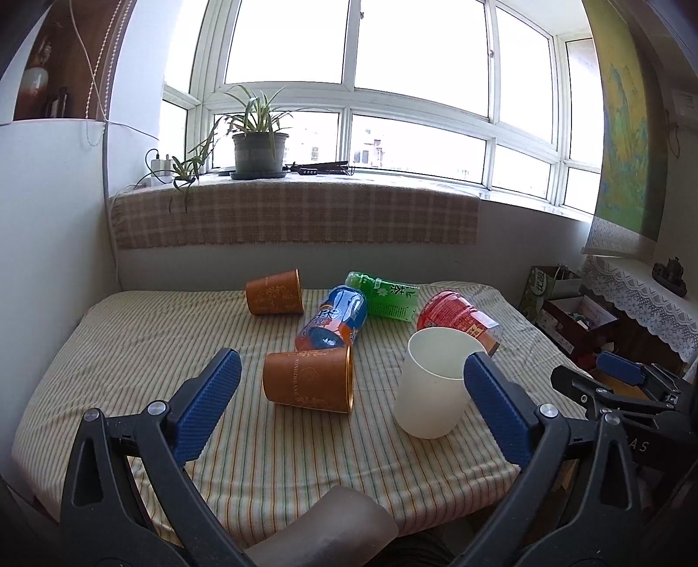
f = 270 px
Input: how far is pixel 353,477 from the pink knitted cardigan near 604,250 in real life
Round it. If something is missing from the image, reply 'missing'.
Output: missing
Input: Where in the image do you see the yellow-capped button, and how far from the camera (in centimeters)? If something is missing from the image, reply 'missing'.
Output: missing
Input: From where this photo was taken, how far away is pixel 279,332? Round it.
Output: 37 cm
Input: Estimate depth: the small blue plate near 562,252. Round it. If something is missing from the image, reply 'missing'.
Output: missing
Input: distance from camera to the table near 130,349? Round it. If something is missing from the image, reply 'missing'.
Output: 28 cm
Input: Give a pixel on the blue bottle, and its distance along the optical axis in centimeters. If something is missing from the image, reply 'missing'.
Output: 333,320, 30 cm
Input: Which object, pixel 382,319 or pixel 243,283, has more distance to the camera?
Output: Pixel 243,283
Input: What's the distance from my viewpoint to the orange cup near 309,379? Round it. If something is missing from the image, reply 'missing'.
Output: 23 cm
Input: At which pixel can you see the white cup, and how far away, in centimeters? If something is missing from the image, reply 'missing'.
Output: 430,384, 19 cm
